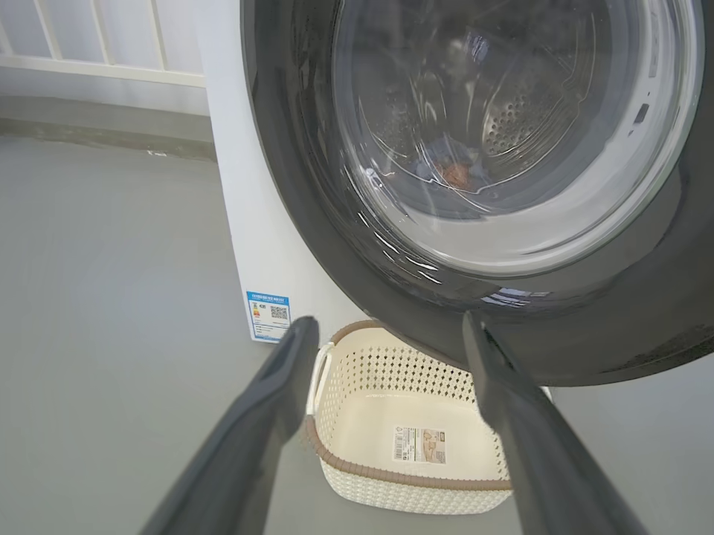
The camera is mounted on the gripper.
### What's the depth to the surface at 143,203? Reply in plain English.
The surface at 143,203 sits about 40 inches away.

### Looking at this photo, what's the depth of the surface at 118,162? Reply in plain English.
I'd estimate 48 inches.

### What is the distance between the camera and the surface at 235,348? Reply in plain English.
The surface at 235,348 sits about 26 inches away.

